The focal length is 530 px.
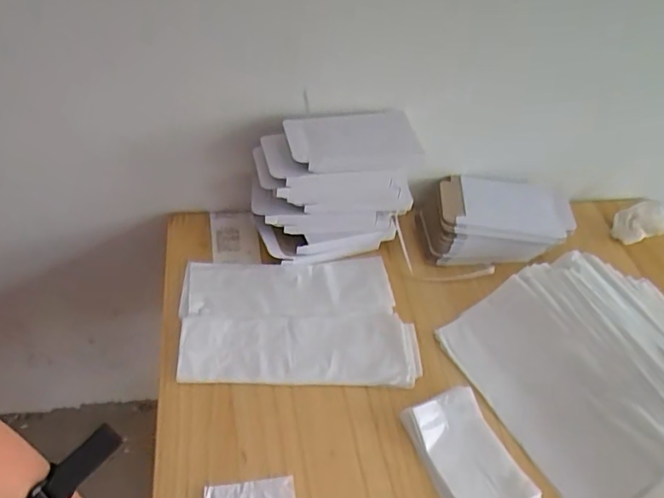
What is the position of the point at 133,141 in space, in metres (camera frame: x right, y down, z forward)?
(-0.229, -0.123, 0.615)

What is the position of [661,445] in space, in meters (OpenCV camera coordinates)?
(0.314, 0.187, 0.504)

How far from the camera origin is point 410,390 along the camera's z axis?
1.887ft

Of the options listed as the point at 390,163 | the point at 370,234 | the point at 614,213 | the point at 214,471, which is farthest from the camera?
the point at 614,213

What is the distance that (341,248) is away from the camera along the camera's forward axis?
68.5 cm

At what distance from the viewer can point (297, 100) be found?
0.64 metres

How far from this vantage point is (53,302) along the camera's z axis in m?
0.82

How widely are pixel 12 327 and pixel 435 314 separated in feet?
2.22

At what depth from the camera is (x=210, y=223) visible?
27.72 inches

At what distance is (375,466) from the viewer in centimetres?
51.7

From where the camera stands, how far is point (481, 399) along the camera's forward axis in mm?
570

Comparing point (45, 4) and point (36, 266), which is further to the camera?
point (36, 266)

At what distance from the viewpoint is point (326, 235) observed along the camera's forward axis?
2.219ft

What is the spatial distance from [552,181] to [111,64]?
599mm

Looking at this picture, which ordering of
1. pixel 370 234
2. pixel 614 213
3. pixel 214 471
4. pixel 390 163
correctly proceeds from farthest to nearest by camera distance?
pixel 614 213 > pixel 370 234 > pixel 390 163 > pixel 214 471

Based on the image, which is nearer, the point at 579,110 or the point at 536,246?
the point at 579,110

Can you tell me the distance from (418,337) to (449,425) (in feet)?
0.39

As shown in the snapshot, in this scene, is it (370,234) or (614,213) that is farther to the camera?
(614,213)

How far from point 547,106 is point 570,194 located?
0.24m

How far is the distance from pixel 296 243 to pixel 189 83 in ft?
0.76

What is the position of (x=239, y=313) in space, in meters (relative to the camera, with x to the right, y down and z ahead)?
(-0.106, 0.074, 0.615)

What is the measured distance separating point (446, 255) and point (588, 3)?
13.70 inches

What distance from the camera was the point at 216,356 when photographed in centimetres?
57.3
